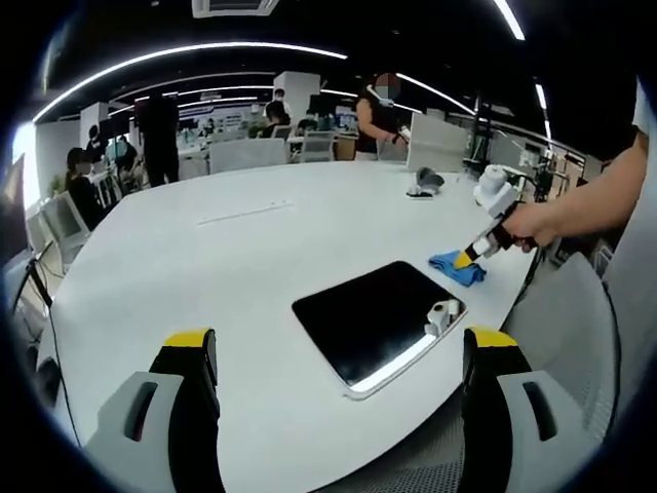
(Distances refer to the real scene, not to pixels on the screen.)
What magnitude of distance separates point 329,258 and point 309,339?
0.617ft

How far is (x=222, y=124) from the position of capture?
4.156 metres

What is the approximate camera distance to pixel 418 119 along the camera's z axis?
3.519 feet

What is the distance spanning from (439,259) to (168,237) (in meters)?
0.661

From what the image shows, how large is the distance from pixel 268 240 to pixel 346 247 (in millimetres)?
172

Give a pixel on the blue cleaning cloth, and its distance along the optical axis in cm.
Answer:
(449, 267), 37.8 cm

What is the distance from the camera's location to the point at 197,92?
11.665 ft

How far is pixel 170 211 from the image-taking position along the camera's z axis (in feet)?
2.046

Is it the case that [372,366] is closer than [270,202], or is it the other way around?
[372,366]

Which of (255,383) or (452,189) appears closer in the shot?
(255,383)

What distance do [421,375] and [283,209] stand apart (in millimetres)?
561

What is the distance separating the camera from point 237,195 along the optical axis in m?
0.733

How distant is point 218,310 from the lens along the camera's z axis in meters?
0.281

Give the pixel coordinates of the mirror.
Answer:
[375, 318]

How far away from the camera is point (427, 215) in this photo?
2.131ft

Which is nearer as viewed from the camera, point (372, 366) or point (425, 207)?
point (372, 366)

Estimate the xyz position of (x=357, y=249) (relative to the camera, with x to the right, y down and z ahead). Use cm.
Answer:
(4.4, 0.9, 45.2)

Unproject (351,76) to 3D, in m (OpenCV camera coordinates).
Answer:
(0.383, -4.300, 4.355)

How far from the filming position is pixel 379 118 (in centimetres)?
151.8
